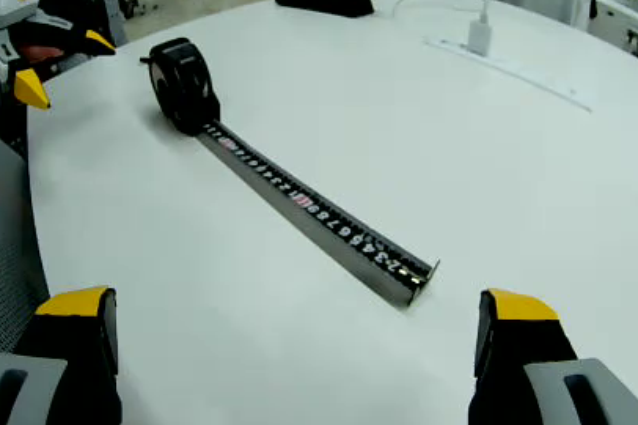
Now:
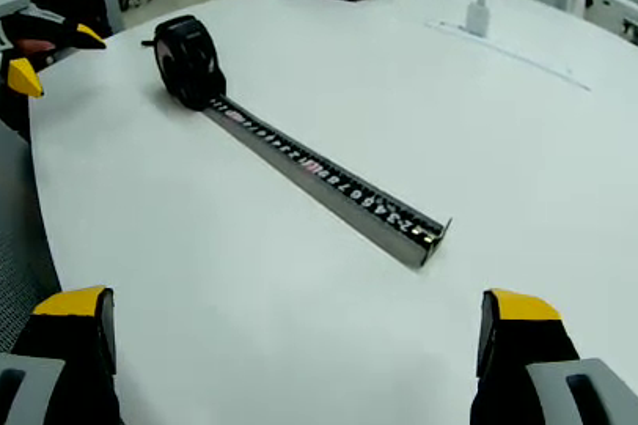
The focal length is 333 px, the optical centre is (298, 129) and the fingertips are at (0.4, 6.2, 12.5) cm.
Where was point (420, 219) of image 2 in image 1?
[408, 259]
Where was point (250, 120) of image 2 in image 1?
[243, 148]
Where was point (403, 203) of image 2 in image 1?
[391, 242]
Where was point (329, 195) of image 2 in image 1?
[318, 231]
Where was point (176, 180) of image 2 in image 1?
[169, 208]
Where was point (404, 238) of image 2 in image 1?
[391, 279]
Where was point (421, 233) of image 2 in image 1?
[409, 274]
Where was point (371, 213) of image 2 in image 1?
[359, 252]
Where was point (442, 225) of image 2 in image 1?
[430, 266]
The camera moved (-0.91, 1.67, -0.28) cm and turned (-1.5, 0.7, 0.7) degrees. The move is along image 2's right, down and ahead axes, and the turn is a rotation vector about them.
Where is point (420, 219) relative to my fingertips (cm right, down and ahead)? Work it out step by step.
Match in image 1: (408, 259)
Lens distortion: too large to triangulate
Estimated depth ≈ 18.2 cm
Right of the camera ≈ 7.2 cm
Down from the camera ≈ 5.3 cm
Offset = (right, down, depth) − fingertips = (7.2, 5.3, 18.2) − (0.4, 6.2, 12.5) = (6.8, -0.9, 5.7) cm
Is that point where the fingertips would close? no
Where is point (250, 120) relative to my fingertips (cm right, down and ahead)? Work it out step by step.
Match in image 1: (243, 148)
Lens distortion: small
Without the rotation = (243, 148) rotated by (1.5, -0.7, -0.7) degrees = (239, 140)
Disparity in y = 140 − 120 = 20 px
Pixels from centre = 140 − 129 = 11 px
Depth = (focal length × move down − pixels from centre × move ahead) / disparity = (333 × 1.67 − 11 × (-0.28)) / 20 = (556.11 − (-3.08)) / 20 = 559.19 / 20 = 28.0 cm
Right of the camera = (x − centre x) × depth / focal length = (250 − 298) × 28.0 / 333 = -4.0 cm
Down from the camera = (y − centre y) × depth / focal length = (120 − 129) × 28.0 / 333 = -0.8 cm
Offset = (right, down, depth) − fingertips = (-4.0, -0.8, 28.0) − (0.4, 6.2, 12.5) = (-4.4, -7.0, 15.5) cm
Is that point where the fingertips would close? no
